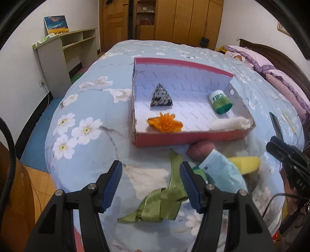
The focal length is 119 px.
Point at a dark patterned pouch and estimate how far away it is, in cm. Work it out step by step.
Pixel: (161, 96)
Edges: (160, 83), (161, 106)
Size in pixels = √((161 − 160)² + (106 − 83)²) = 23 px
Physical size ≈ 4.9 cm
Distance from the camera = focal length × physical size / size in pixels = 119 × 4.9 / 23 = 25.4 cm
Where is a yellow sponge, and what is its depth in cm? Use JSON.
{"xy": [244, 162], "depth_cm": 13.3}
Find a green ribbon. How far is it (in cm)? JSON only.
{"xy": [162, 202], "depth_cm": 12.7}
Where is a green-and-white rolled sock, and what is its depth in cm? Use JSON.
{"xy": [221, 102], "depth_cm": 25.5}
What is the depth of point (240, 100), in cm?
24.9
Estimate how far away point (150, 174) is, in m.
0.182
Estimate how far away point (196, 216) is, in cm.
14.8
